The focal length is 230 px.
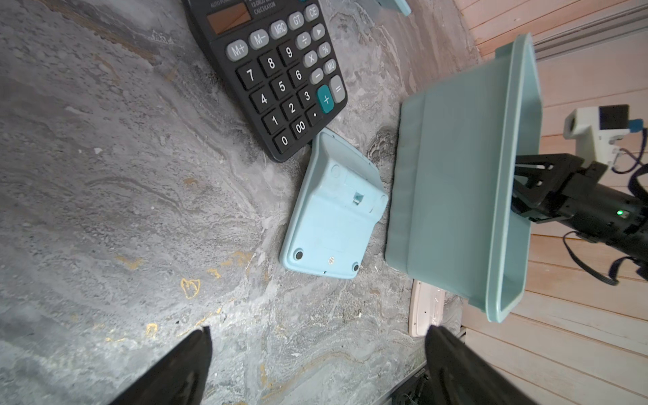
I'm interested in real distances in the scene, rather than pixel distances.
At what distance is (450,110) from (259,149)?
0.235 m

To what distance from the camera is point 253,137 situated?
19.7 cm

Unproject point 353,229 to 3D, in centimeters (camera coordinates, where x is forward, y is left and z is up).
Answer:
(25.5, -4.0, -2.4)

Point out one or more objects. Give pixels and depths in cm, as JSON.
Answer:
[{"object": "black calculator", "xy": [280, 70], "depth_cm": 18.3}]

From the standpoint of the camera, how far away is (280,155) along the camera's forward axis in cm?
19.4

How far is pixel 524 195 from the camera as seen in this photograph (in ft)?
0.933

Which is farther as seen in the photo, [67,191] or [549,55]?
[549,55]

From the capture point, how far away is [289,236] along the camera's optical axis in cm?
21.4

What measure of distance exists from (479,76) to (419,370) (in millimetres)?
495

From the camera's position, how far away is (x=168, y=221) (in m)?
0.159

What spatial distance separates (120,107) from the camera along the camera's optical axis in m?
0.139

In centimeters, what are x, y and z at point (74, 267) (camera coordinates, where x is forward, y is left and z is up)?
(13.0, 14.0, -3.3)

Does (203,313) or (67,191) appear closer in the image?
(67,191)

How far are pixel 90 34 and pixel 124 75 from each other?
22 mm

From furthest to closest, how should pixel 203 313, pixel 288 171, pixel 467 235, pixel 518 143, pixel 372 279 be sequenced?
pixel 518 143 → pixel 372 279 → pixel 467 235 → pixel 288 171 → pixel 203 313

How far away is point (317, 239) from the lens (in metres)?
0.228

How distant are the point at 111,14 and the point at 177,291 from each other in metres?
0.169

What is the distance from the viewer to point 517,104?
0.723 feet
